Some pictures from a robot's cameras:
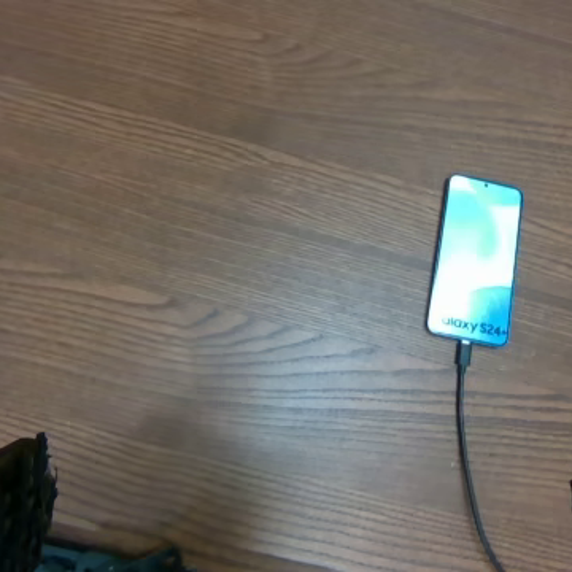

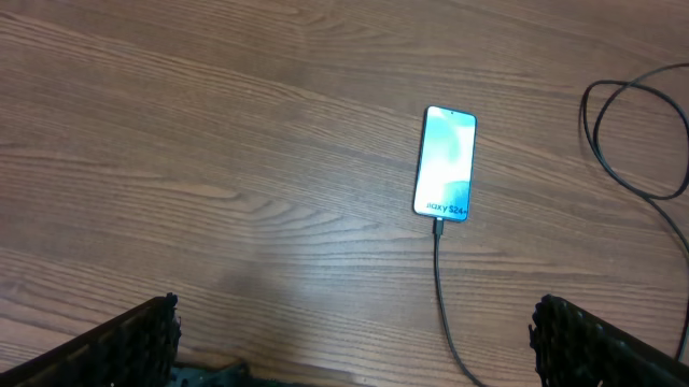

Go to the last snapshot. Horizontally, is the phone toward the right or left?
Right.
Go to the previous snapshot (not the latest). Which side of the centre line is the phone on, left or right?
Right.
